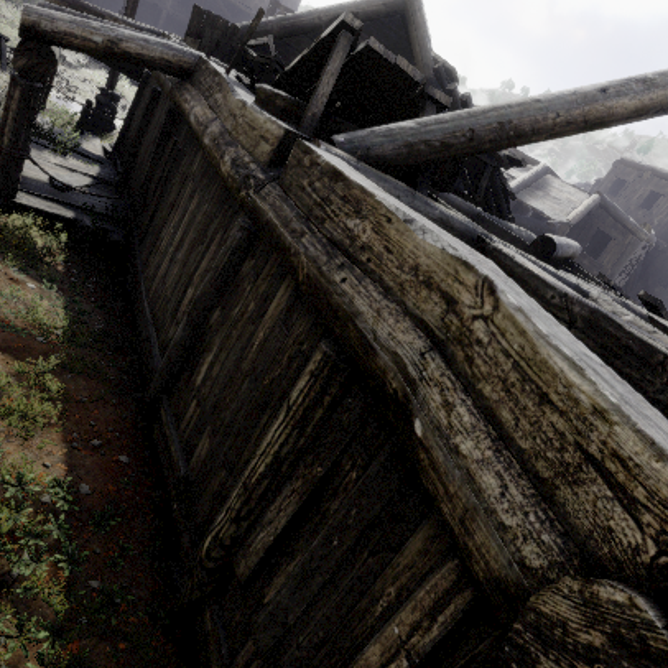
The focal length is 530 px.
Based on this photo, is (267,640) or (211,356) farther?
(211,356)

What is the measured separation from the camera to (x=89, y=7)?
37.2ft

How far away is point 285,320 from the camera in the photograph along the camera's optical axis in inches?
157

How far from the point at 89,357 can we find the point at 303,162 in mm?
3630

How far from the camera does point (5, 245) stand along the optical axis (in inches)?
298

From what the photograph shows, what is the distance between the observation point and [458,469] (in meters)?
2.17

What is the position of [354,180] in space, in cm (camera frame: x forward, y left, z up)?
(375, -12, 101)

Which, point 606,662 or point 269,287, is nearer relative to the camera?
point 606,662

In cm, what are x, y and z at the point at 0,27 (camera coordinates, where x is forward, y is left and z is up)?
(2422, 1472, 1329)

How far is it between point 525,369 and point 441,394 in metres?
0.40

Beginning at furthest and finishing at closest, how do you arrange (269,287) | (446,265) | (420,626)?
1. (269,287)
2. (446,265)
3. (420,626)

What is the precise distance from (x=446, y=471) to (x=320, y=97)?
4.78 meters

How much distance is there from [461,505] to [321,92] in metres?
4.98

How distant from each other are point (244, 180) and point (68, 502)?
3.42 m

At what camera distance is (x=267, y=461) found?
3389 millimetres

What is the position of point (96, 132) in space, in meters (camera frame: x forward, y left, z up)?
(16.16, 7.12, 5.89)

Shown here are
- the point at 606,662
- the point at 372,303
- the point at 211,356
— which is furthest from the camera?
the point at 211,356

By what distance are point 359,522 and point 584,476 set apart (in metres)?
1.22

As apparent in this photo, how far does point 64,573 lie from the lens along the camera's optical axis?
11.8 ft

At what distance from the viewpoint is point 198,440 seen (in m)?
4.71

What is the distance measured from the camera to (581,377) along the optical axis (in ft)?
6.55

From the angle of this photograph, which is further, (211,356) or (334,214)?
(211,356)

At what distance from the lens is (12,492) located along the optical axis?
3.84 meters
